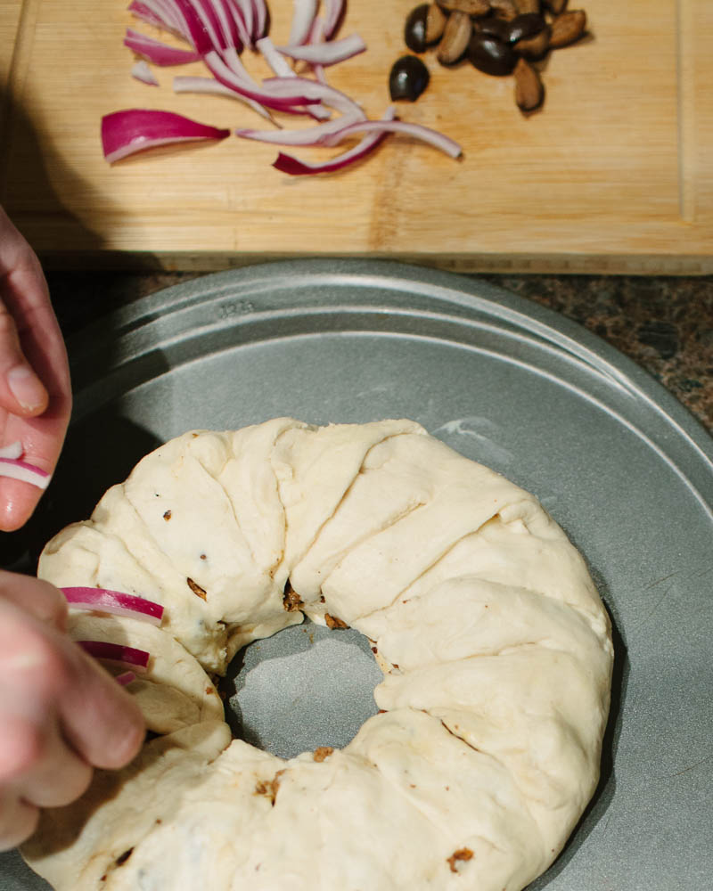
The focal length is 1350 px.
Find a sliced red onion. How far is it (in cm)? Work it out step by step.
Pixel: (397, 127)
Edge pixels: (328, 136), (462, 149)
Size in pixels = √((462 − 328)² + (149 − 136)²) = 135 px
Actual size ≈ 6.0 cm
Depth = focal length × actual size / size in pixels = 1350 × 6.0 / 135 = 60.0 cm
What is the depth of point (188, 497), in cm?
48.0
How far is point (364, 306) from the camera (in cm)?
57.3
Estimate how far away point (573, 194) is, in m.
0.60
